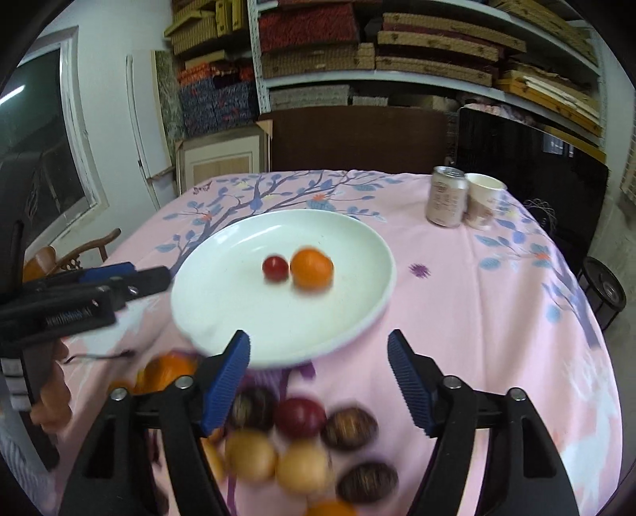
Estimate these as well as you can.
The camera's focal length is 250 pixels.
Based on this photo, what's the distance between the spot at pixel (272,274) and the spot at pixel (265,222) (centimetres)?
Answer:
Approximately 11.4 cm.
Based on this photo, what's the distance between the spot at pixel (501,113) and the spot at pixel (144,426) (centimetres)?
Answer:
Approximately 133.1 cm.
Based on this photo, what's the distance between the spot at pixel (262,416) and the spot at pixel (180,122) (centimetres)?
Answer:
Approximately 170.3 cm.
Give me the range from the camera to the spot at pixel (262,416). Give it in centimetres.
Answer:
Approximately 15.8 cm.
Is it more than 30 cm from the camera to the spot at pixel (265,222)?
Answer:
Yes.
